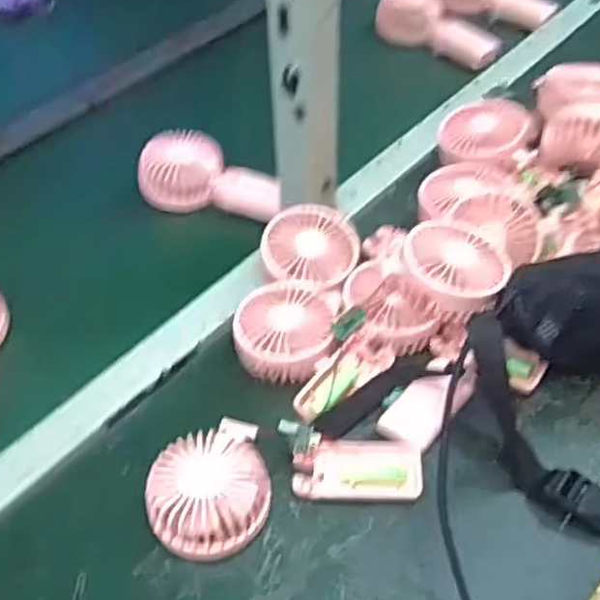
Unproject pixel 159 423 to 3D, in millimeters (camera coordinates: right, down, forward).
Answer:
(-117, 105, 579)

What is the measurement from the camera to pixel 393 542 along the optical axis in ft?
1.616

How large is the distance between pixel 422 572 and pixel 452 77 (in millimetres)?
779

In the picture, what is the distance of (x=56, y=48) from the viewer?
1214 mm

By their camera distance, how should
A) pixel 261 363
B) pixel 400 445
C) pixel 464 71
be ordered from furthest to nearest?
pixel 464 71 > pixel 261 363 > pixel 400 445

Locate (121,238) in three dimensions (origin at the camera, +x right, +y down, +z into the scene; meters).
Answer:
(-0.196, -0.063, 0.790)

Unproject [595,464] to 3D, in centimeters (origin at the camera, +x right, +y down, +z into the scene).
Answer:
(22.4, 12.7, 52.7)

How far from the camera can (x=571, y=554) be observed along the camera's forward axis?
0.479 m

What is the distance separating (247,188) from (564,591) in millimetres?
519

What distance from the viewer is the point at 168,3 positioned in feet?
4.466

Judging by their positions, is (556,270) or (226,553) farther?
(556,270)

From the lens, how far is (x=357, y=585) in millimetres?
467

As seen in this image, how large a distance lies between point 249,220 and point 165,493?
376 millimetres

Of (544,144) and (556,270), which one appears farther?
(544,144)

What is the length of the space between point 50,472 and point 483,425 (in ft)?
1.128

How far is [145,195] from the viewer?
2.622 feet

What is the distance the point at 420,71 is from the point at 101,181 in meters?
0.503

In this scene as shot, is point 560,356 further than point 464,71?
No

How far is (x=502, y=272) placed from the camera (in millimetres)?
587

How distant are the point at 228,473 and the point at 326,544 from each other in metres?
0.087

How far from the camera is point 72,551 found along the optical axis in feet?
1.633

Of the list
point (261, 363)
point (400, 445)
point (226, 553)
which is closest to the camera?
point (226, 553)

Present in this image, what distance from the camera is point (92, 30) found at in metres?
1.264
